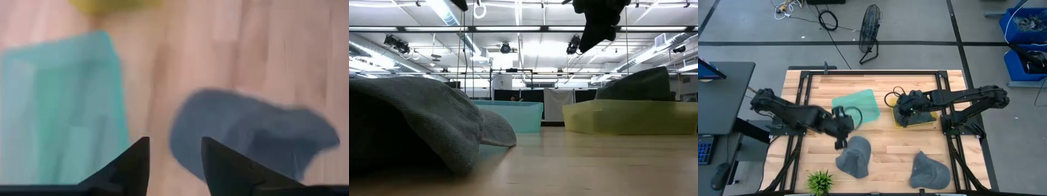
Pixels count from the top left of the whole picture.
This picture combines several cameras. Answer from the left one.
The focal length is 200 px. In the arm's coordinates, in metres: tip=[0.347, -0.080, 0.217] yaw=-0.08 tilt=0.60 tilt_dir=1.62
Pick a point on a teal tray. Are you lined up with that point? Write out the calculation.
Teal tray: pixel (58, 110)
Spot straight below the gripper: (178, 157)
Error right in the image: about -0.217 m
Error up in the image: about 0.084 m
Image right, in the arm's axes = (cos(yaw), sin(yaw)) = (cos(-0.08), sin(-0.08)) = (0.997, -0.080)
Image up, in the arm's axes = (-sin(yaw), cos(yaw)) = (0.080, 0.997)
Move = error right * image right + error up * image up = -0.217 * (0.997, -0.080) + 0.084 * (0.080, 0.997) = (-0.210, 0.101) m
Goal = tip + move = (0.347, -0.080) + (-0.210, 0.101) = (0.137, 0.021) m
Distance to move = sqrt((-0.210)^2 + 0.101^2) = 0.233 m
Lined up (within 0.02 m)? 0.233 >= 0.02, so no
